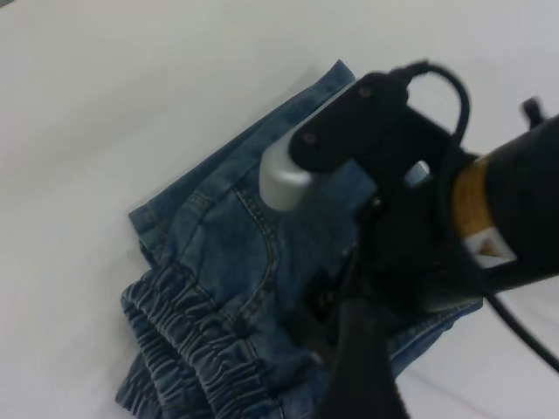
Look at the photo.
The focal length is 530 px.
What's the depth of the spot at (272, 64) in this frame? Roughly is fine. 44 centimetres
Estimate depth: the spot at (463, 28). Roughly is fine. 47 centimetres
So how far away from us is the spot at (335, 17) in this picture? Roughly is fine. 46 centimetres
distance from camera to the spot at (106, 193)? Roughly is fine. 40 centimetres
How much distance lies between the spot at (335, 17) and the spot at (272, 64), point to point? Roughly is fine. 7 centimetres
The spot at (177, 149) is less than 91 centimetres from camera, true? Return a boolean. True
